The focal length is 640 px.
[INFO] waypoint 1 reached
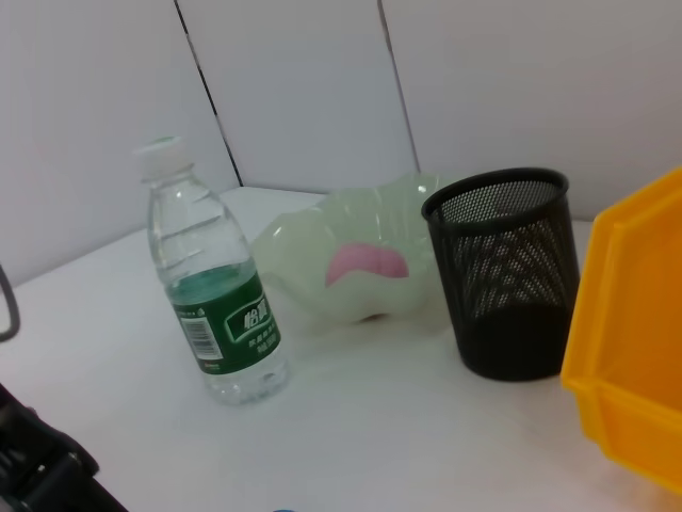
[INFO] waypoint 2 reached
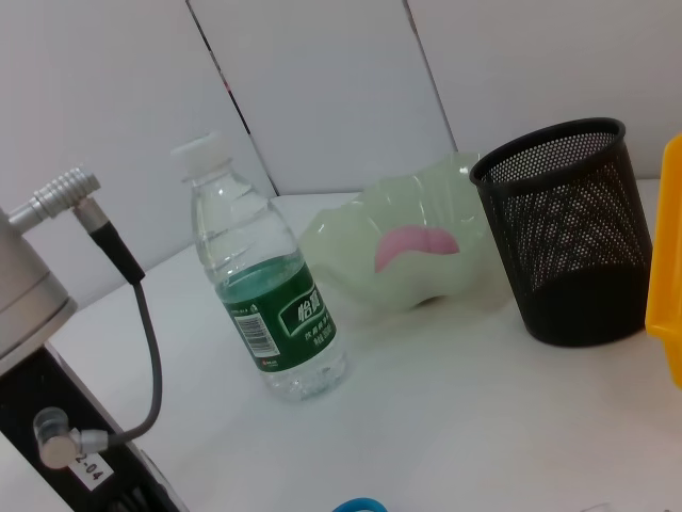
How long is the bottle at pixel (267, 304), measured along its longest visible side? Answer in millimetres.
176

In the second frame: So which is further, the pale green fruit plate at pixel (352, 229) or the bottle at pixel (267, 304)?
pale green fruit plate

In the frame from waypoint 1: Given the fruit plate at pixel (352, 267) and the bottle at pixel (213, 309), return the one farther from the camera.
fruit plate

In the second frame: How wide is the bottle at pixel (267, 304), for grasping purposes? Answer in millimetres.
58

